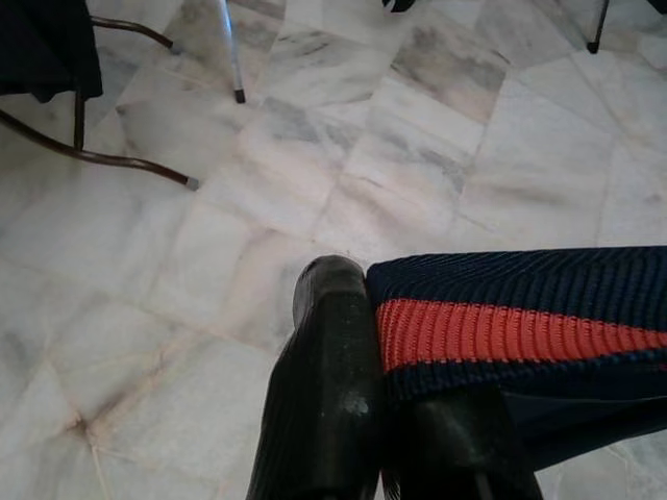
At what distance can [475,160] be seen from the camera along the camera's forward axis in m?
0.973

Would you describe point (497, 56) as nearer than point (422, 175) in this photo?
No

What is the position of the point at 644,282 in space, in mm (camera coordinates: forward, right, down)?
(62, 46, 5)

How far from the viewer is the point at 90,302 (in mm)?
772

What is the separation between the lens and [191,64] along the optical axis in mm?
1041

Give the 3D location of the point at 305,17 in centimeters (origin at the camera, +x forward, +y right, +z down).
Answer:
(117.3, -9.3, -65.4)

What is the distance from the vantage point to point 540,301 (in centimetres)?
6.1

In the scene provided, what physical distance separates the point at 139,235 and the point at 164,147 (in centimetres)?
21.7

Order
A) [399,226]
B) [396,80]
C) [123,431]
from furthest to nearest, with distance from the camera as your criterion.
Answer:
[396,80], [399,226], [123,431]

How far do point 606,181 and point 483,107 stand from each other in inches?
13.34

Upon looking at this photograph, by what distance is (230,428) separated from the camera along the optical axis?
699 millimetres

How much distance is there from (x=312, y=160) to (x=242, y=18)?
531 millimetres

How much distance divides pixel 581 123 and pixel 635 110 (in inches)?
6.76

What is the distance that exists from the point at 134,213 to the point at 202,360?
0.340 metres

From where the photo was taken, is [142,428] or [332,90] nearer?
[142,428]

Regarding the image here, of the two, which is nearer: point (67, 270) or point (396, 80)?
point (67, 270)

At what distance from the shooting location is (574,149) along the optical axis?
3.330ft

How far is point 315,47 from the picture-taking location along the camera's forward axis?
1.115m

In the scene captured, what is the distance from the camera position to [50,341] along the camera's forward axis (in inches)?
28.98

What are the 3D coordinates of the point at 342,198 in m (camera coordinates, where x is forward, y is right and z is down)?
(0.903, 0.008, -0.110)

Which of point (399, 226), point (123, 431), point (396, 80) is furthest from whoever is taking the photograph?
point (396, 80)

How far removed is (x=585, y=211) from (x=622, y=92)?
440 millimetres

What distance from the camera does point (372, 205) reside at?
2.958ft
